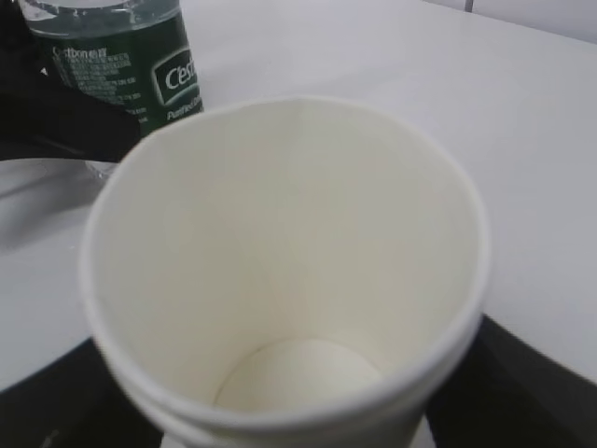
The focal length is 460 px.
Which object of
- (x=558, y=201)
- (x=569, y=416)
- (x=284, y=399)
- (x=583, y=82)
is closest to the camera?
(x=569, y=416)

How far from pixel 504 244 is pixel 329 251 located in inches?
3.72

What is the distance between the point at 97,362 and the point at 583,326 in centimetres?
15.7

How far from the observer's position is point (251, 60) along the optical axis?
15.78 inches

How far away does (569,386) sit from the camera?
0.233 ft

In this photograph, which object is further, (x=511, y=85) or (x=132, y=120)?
(x=511, y=85)

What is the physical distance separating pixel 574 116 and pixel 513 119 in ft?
0.108

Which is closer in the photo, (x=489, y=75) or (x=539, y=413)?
(x=539, y=413)

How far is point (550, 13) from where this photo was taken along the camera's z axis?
40.5 cm

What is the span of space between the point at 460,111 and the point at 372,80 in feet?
0.254

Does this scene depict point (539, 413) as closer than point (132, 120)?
Yes

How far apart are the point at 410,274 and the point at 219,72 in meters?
0.312

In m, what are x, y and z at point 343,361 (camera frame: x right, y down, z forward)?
(0.015, 0.053, 0.156)

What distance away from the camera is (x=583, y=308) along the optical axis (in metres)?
0.166

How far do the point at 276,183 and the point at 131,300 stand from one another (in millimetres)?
52

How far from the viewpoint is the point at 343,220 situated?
0.132 m

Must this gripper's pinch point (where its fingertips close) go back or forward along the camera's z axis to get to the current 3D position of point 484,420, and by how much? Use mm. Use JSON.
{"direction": "back", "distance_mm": 42}

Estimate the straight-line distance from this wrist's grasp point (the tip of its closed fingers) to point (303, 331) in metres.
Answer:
0.047

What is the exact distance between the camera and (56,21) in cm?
20.1

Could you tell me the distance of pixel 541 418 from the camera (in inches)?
2.48

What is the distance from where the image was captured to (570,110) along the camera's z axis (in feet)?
0.902

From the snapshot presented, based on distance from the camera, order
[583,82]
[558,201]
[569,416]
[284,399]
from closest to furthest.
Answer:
[569,416] → [284,399] → [558,201] → [583,82]

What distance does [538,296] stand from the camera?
0.172 meters

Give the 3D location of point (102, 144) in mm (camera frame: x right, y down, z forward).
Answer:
(-92, -29, 214)

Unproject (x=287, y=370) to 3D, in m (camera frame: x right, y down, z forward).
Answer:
(-0.004, 0.056, 0.157)

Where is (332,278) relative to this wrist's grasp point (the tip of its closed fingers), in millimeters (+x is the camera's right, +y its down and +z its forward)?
(11, -2, 26)

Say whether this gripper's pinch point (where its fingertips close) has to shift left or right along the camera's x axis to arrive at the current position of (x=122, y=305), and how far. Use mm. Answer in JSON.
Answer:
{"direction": "left", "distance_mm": 33}
